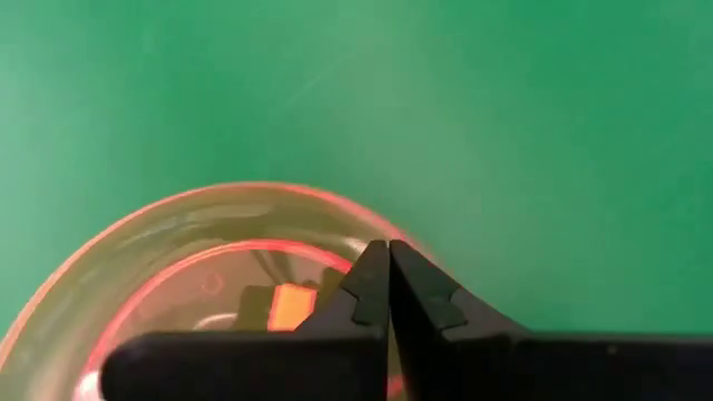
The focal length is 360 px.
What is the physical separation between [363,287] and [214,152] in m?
0.089

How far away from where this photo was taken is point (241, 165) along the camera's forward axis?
0.435 feet

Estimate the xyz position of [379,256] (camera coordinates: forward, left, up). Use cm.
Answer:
(9.0, -0.6, -1.4)

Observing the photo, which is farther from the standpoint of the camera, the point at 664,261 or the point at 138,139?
the point at 138,139

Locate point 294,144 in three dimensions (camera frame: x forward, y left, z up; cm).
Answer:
(13.2, 2.2, 2.1)

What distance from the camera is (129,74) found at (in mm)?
143

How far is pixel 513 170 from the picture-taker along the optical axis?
0.404 feet

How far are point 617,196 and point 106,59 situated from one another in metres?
0.197

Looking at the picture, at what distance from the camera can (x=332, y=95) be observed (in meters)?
0.133

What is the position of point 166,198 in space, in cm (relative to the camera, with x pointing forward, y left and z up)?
(13.1, 6.9, 0.1)

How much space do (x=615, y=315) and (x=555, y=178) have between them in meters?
0.047

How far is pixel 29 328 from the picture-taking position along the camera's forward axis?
0.128m

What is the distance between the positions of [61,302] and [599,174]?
0.193 meters

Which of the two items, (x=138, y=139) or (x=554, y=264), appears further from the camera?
(x=138, y=139)

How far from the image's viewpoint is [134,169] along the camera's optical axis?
136mm

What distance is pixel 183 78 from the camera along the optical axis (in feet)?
0.460

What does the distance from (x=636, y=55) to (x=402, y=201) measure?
0.097m

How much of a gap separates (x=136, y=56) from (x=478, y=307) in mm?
155

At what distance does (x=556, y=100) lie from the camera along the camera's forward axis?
12.6 centimetres

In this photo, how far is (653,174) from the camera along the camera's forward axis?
0.119 meters
